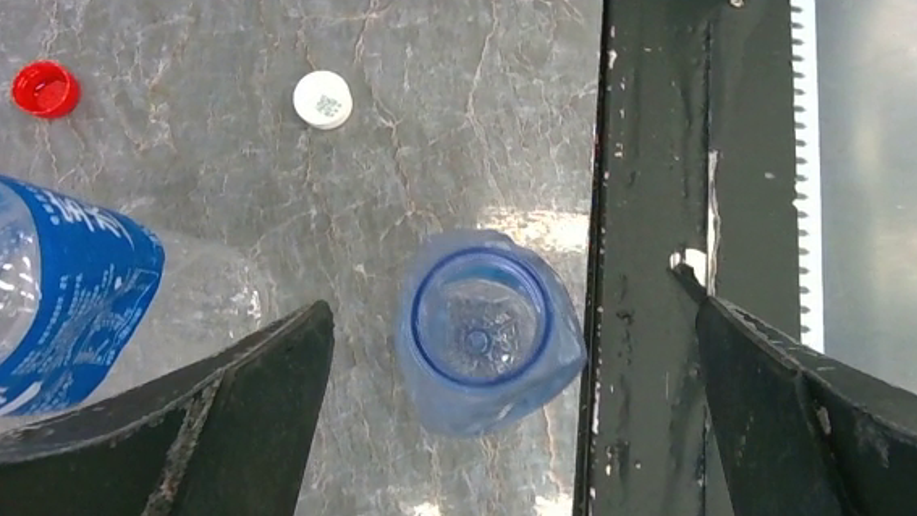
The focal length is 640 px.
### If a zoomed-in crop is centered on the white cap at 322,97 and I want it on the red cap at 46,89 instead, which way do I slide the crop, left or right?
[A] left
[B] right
[A] left

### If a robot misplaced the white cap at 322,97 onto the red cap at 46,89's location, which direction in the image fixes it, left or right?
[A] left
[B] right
[B] right

